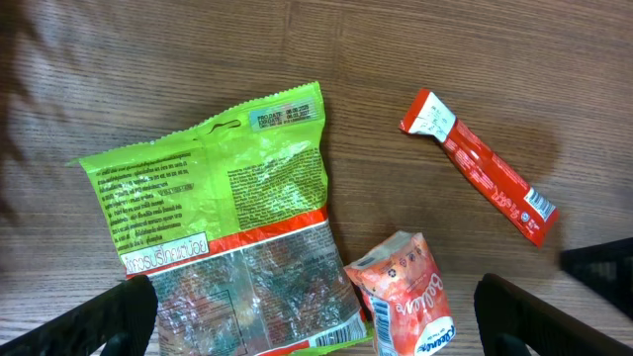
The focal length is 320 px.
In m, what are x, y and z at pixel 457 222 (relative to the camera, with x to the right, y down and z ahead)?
(0.105, 0.033, 0.241)

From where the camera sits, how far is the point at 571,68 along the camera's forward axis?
0.258 m

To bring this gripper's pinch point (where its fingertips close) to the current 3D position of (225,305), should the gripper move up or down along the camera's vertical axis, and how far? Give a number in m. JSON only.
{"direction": "down", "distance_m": 0.038}

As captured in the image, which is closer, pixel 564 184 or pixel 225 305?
pixel 225 305

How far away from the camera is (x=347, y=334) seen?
0.201 meters

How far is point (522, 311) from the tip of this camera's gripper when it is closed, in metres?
0.053

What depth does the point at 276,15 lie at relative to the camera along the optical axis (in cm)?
21.8

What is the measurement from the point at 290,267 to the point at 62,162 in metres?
0.155

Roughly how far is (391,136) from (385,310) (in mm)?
117

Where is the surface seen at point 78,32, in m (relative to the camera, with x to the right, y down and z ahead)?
(-0.149, -0.092, 0.198)

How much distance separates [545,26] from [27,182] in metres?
0.384

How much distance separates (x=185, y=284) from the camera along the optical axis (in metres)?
0.180

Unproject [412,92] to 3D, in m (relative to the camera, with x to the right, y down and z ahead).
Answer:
(0.070, -0.063, 0.234)

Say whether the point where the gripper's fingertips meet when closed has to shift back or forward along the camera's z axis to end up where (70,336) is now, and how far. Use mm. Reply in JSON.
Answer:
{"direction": "back", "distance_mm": 31}

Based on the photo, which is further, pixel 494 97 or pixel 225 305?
pixel 494 97

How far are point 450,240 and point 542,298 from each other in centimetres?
9.6

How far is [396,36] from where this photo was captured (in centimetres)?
23.2

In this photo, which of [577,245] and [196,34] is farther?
[577,245]

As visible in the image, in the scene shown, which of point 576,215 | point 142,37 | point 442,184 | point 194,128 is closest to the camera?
point 194,128

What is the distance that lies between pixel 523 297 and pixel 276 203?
0.138m

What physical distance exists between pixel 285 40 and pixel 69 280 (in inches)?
8.13

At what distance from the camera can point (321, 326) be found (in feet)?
0.640

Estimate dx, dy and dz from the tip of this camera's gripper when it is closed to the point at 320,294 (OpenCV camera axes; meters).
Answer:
(0.003, 0.036, 0.099)

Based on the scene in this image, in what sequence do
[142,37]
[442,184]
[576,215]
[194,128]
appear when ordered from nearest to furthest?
[194,128]
[142,37]
[442,184]
[576,215]

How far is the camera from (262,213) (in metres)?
0.191

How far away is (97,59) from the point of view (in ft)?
0.656

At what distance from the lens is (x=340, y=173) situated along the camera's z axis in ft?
0.740
